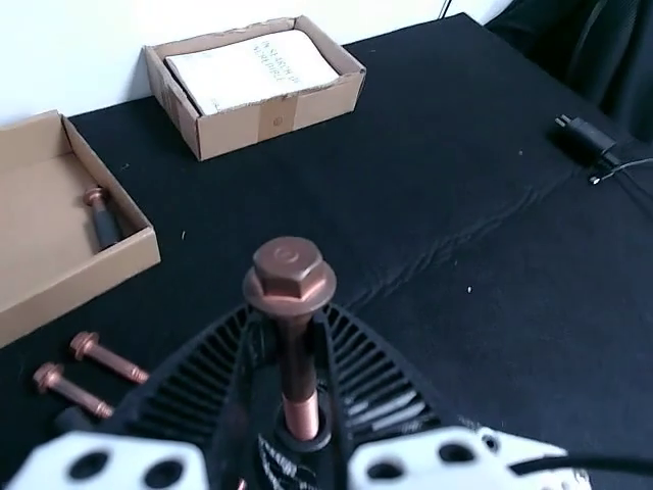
To get the box at (214, 135) over to the long bolt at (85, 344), would it have to go right or left in the image?
left
Vertical direction only, in the image: which way is the long bolt from the box at (214, 135), up or down?
down
